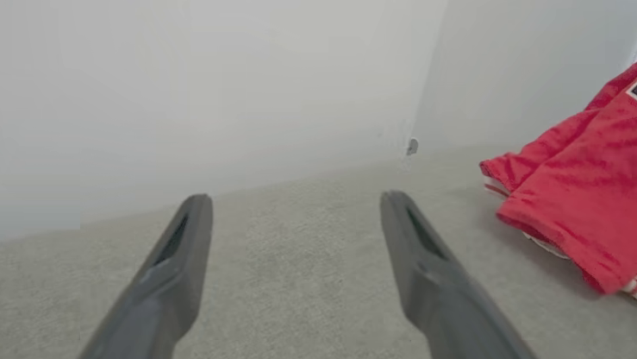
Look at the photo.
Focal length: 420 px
Compared with the garment @ x=621, y=189, is the surface at x=493, y=119 farther from the camera?
Answer:
Yep
What's the camera depth reading for the surface at x=362, y=142? Tell me briefly.
Answer:
The surface at x=362, y=142 sits about 27.7 in away.
From where this photo was taken, how far away is the surface at x=46, y=82? Tell me briefly.
Answer:
About 15.3 in from the camera.
Does the surface at x=146, y=324 lie farther from the camera than the surface at x=148, y=5?
Answer:
Nope
Looking at this photo, is the white wall @ x=93, y=15 farther from the camera than the surface at x=352, y=99?
Answer:
Nope
Could you check if the surface at x=313, y=101 is closer to the camera than 30 in?
Answer:
Yep
